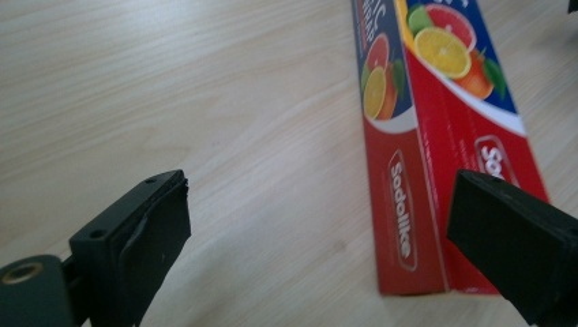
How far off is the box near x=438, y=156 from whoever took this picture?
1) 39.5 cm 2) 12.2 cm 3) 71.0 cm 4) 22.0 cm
2
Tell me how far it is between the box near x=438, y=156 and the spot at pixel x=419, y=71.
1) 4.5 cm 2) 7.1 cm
1
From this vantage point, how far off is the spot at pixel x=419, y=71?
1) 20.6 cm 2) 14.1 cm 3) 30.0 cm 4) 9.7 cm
2
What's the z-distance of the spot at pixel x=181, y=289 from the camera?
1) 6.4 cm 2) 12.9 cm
2
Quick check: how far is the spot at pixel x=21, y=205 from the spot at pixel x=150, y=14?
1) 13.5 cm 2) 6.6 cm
1
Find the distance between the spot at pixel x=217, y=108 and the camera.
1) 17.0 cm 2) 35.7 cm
1
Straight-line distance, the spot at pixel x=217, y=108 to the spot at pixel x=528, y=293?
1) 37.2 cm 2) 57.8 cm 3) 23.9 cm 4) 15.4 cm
4
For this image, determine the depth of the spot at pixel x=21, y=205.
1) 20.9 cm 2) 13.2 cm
2
